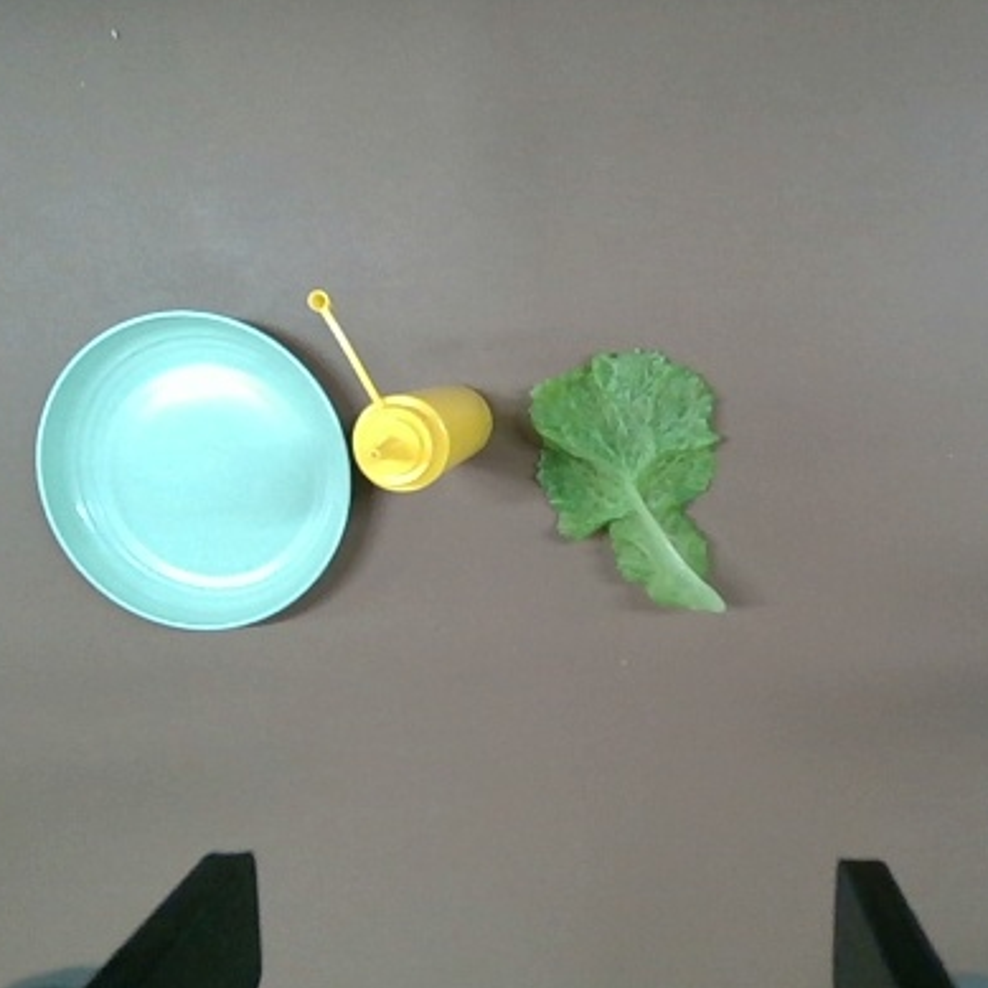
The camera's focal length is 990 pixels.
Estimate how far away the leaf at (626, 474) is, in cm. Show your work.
Physical size ≈ 13.9 cm
Opposite edges: (621, 354), (631, 580)
Apparent size = √((631 - 621)² + (580 - 354)²) = 226 px
Depth = focal length · physical size / apparent size = 990 · 13.9 / 226 = 60.9 cm
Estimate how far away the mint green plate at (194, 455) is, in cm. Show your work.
Physical size ≈ 19.7 cm
Opposite edges: (193, 313), (193, 628)
Apparent size = 628 - 313 = 315 px
Depth = focal length · physical size / apparent size = 990 · 19.7 / 315 = 61.9 cm
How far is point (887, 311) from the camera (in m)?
0.597
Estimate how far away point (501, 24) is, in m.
0.578
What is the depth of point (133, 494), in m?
0.628
